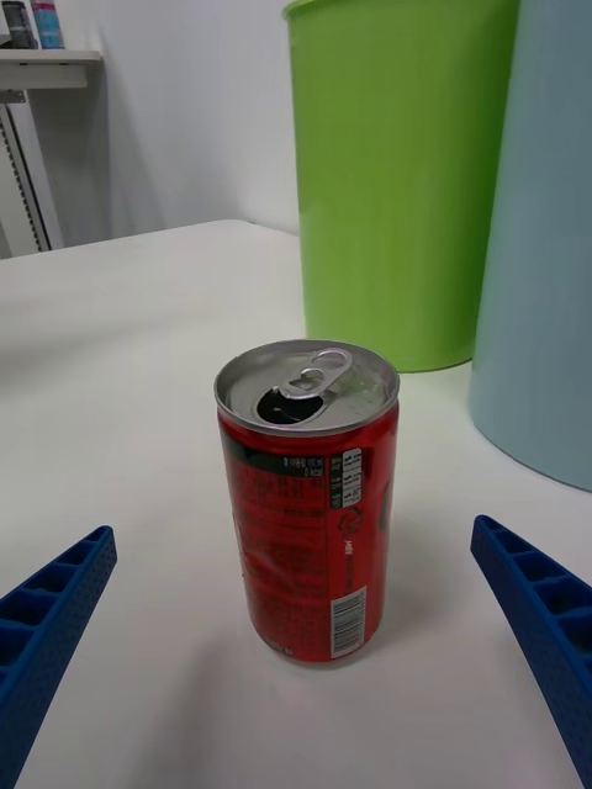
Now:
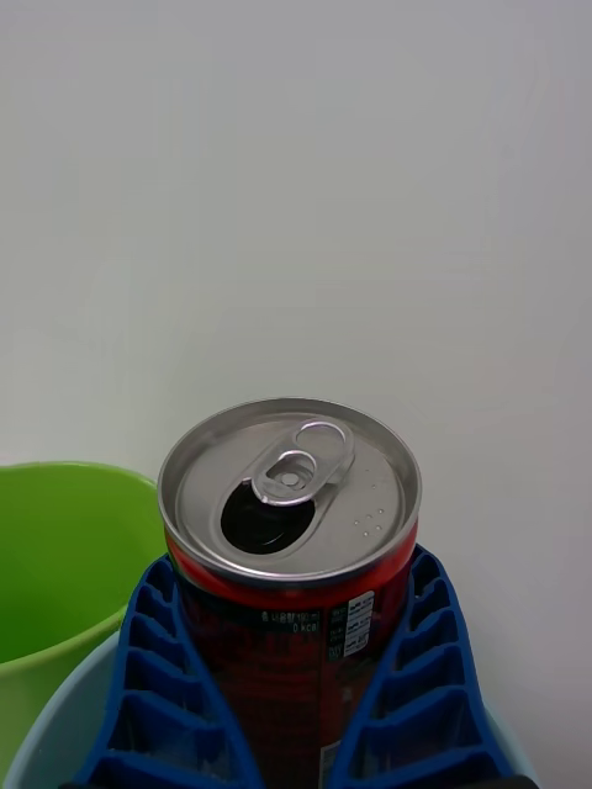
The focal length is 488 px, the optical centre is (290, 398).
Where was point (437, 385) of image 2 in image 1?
out of view
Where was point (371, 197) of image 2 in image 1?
out of view
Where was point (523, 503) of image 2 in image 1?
out of view
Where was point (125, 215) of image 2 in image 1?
out of view
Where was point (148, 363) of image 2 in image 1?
out of view
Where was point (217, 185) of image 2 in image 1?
out of view
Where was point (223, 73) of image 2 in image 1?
out of view
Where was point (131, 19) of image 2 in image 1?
out of view
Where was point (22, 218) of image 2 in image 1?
out of view
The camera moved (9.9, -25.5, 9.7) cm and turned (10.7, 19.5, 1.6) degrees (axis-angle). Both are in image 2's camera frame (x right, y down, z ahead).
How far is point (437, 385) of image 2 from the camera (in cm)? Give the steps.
In image 1: out of view, so can't triangulate
Depth by eye ≈ 26.2 cm
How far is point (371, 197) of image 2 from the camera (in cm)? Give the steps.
In image 1: out of view, so can't triangulate
Depth by eye ≈ 25.9 cm
